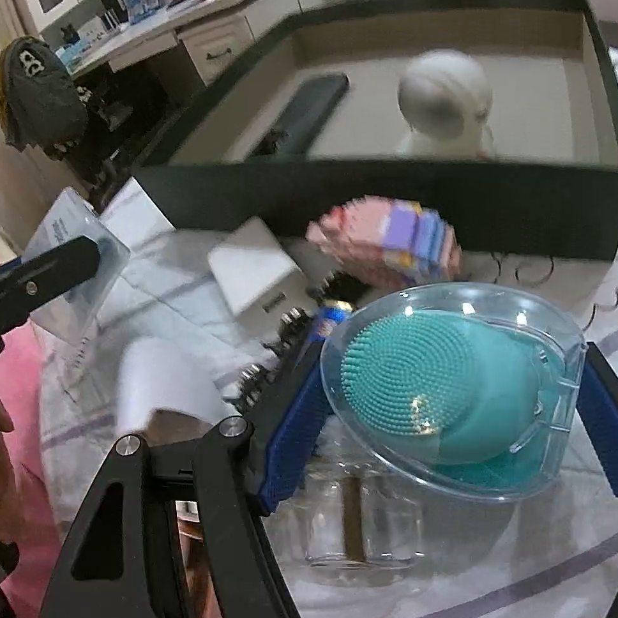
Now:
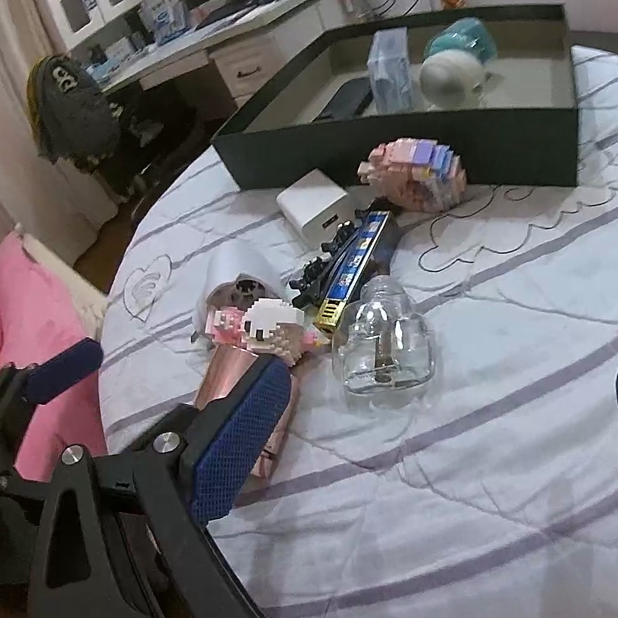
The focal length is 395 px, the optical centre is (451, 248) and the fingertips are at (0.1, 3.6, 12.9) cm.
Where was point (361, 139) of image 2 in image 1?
[314, 187]
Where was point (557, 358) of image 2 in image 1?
[582, 536]
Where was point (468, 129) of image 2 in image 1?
[468, 185]
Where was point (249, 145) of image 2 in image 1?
[176, 180]
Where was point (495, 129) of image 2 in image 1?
[512, 188]
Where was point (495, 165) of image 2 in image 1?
[505, 234]
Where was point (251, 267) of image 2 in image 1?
[170, 389]
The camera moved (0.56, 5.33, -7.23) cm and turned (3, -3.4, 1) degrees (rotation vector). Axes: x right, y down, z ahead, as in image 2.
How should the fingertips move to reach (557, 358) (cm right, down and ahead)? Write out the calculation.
Same point in image 1: (582, 536)
Lens distortion: too large to triangulate
Estimated depth ≈ 16.7 cm
Right of the camera ≈ 4.7 cm
Down from the camera ≈ 4.9 cm
Offset = (right, down, depth) - fingertips = (4.7, 4.9, 16.7) - (0.1, 3.6, 12.9) = (4.6, 1.3, 3.8) cm
Between the fingers? no
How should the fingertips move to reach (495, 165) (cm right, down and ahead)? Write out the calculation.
Same point in image 1: (505, 234)
Lens distortion: small
With the camera's turn undone = (505, 234) rotated by (-3, 3.4, -1) degrees = (529, 254)
Shift in y = 254 - 165 = 89 px
Pixels from centre = 254 - 248 = 6 px
Depth = (focal length · move down - pixels from centre · move ahead) / shift = (395 · 5.33 - 6 · (-7.23)) / 89 = (2105.35 - (-43.38)) / 89 = 2148.73 / 89 = 24.1 cm
Right of the camera ≈ 2.8 cm
Down from the camera ≈ -5.2 cm
Offset = (right, down, depth) - fingertips = (2.8, -5.2, 24.1) - (0.1, 3.6, 12.9) = (2.7, -8.8, 11.2) cm
Between the fingers? no
